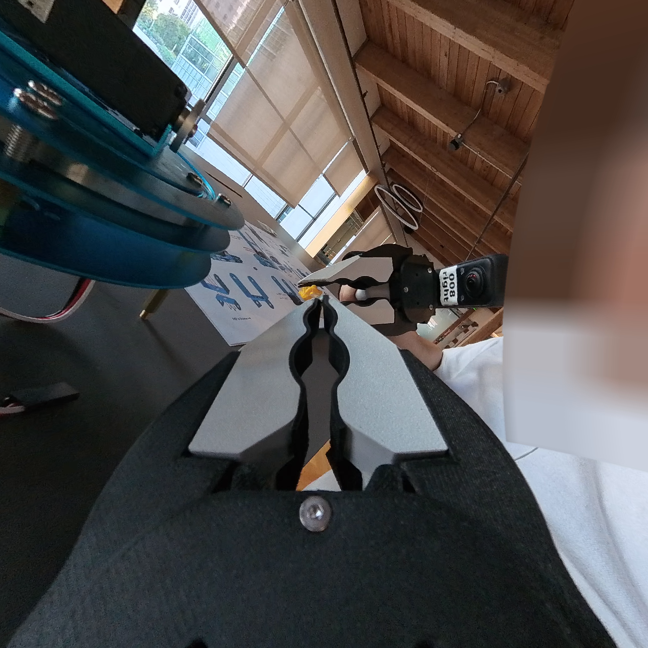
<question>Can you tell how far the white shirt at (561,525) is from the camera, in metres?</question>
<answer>Approx. 0.173m.</answer>
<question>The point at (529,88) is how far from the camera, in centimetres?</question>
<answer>Approx. 255.3cm.</answer>
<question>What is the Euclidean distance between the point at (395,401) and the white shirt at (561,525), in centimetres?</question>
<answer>Approx. 19.4cm.</answer>
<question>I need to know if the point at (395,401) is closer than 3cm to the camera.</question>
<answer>No.</answer>
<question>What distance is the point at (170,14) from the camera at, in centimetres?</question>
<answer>Approx. 253.9cm.</answer>
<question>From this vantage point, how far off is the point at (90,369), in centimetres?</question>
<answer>Approx. 10.5cm.</answer>
